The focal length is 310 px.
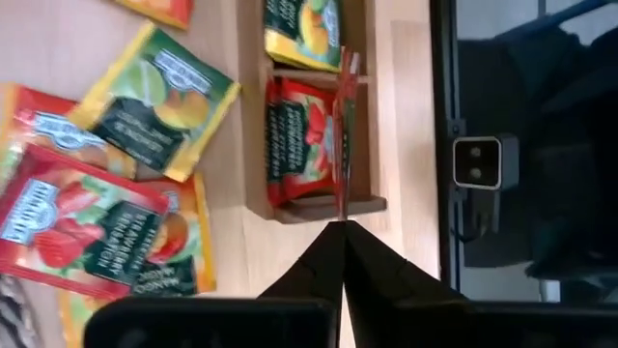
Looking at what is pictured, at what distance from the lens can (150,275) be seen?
0.585ft

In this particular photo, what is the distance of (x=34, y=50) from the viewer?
161 mm

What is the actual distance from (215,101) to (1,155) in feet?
0.364

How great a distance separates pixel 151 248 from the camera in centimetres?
17.9

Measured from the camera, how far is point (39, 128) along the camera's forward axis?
0.162 metres

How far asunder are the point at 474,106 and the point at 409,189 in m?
0.110

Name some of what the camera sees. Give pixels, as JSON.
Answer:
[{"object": "sachet", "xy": [344, 135]}]

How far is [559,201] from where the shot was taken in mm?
607

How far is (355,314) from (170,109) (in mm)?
159

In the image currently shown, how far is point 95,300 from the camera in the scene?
0.175 metres

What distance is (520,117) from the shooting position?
60.6 centimetres

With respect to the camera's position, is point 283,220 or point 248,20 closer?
point 283,220

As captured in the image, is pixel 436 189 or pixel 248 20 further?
pixel 436 189

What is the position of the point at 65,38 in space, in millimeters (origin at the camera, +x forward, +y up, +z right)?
(166, 76, -132)

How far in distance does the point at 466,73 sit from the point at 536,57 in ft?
1.477

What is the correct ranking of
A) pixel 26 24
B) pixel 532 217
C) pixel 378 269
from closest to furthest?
1. pixel 378 269
2. pixel 26 24
3. pixel 532 217

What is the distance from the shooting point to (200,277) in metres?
0.191

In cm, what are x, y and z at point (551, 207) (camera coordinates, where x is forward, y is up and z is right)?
(61.2, -5.6, 47.5)
